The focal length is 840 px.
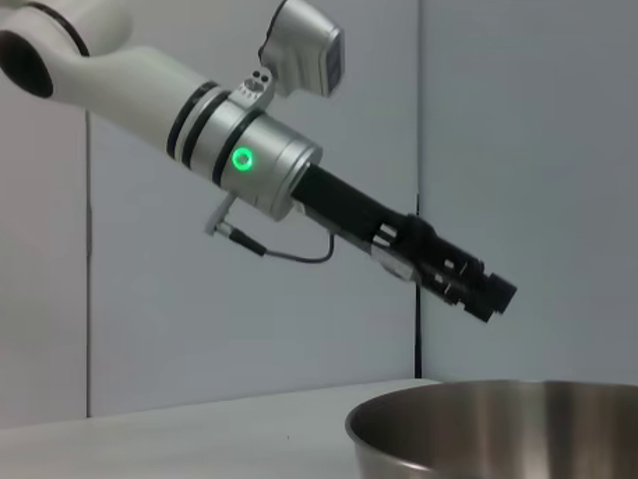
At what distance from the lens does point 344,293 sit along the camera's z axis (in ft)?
3.307

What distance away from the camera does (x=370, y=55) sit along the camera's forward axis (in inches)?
39.85

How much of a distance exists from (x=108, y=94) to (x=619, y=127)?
470 millimetres

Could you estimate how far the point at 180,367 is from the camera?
3.003 ft

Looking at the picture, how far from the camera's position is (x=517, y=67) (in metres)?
0.895

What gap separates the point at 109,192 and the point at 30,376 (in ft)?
0.639

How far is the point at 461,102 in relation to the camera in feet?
3.213

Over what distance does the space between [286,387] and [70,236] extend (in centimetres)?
29.5

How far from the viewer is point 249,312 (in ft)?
3.117

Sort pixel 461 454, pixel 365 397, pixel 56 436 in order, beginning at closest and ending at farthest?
pixel 461 454, pixel 56 436, pixel 365 397

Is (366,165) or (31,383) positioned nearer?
(31,383)

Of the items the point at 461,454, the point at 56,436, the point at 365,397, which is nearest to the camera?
the point at 461,454

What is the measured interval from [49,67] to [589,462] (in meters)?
0.422

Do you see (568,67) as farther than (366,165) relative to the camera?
No

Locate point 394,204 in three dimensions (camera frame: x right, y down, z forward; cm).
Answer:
(9.3, -4.3, 103.7)

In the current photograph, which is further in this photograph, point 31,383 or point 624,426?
point 31,383

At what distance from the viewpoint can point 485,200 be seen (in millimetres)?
949

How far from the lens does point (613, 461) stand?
19.99 inches

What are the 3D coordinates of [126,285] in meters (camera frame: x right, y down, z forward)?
(-0.197, 0.047, 0.884)

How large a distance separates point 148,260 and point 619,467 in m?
0.541

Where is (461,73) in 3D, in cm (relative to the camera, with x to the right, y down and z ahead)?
(16.6, -19.4, 97.7)

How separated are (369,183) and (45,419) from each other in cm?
44.0

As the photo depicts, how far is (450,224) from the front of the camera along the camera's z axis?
3.309 ft
